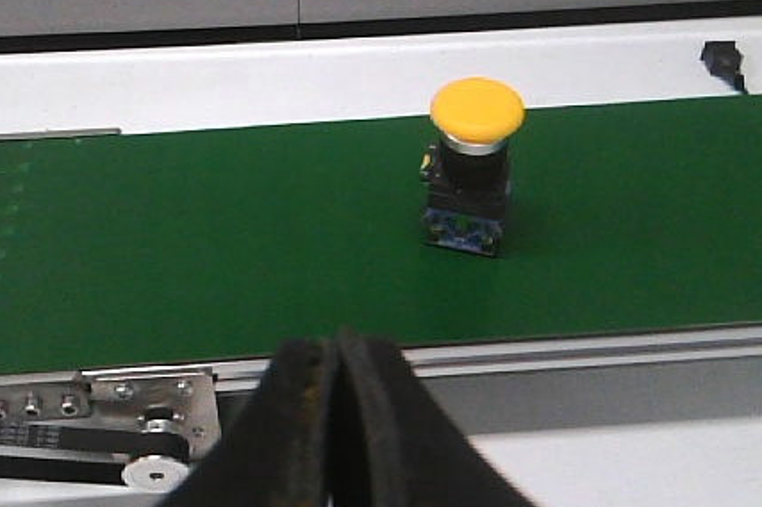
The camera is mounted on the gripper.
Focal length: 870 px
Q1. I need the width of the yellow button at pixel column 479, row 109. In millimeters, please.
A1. 37

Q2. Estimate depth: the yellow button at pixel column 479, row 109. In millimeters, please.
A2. 354

